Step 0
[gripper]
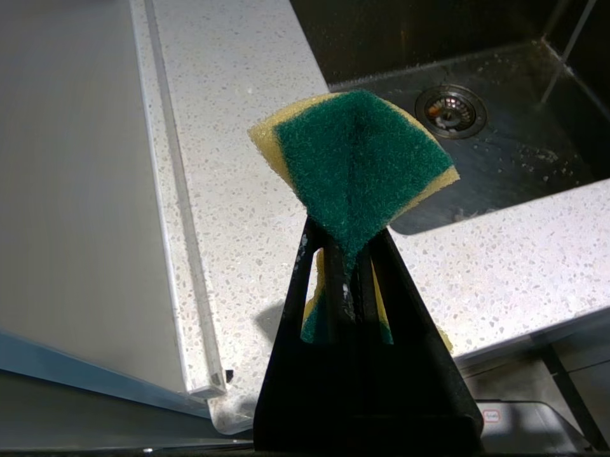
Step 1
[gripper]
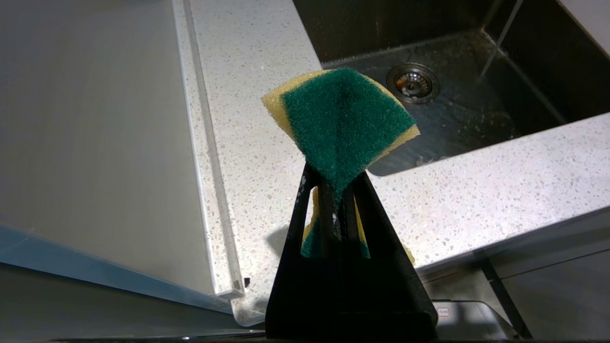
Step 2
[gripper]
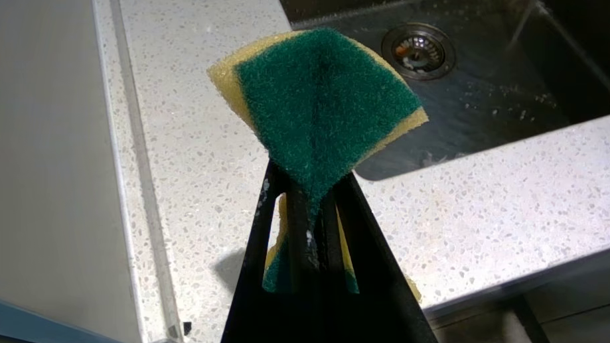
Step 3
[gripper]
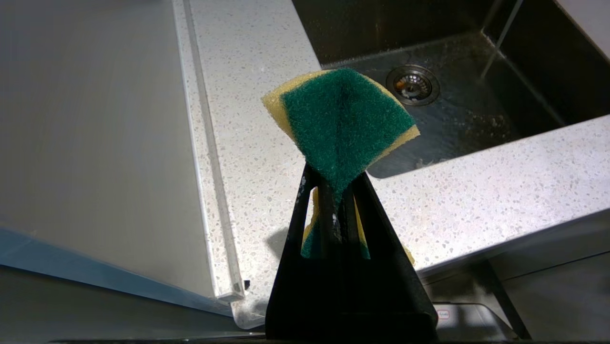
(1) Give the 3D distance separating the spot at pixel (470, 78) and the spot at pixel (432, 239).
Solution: 52.6 cm.
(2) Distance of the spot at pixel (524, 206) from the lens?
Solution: 29.9 cm.
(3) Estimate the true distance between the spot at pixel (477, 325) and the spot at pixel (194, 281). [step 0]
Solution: 19.6 cm.
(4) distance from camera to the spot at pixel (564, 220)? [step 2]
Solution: 31.5 cm.
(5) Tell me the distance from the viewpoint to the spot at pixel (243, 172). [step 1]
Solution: 32.2 cm.
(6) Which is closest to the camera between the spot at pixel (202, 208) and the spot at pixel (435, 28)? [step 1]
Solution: The spot at pixel (202, 208).
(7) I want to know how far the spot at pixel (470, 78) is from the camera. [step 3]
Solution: 66.7 cm.
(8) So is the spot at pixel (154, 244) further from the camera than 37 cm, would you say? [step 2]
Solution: No.
